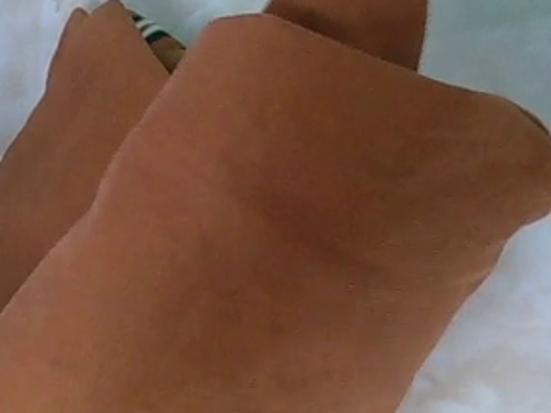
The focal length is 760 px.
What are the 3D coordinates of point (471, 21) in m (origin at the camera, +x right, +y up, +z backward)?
(0.064, 0.060, -0.251)

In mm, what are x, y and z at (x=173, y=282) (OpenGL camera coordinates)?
(-22, -16, -159)

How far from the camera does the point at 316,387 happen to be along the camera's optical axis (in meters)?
0.177

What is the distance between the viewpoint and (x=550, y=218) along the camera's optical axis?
0.762 feet

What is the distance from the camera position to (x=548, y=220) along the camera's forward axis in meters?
0.233

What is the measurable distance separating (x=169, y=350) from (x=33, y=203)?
0.181 metres

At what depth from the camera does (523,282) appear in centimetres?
23.5

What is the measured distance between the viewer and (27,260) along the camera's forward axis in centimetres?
31.5

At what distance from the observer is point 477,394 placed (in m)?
0.237

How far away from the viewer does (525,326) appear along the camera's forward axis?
23.3 cm

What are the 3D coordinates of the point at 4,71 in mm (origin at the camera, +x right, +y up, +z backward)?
(-136, 68, -367)

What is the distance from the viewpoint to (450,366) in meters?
0.242

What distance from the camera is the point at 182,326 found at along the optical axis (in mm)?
161
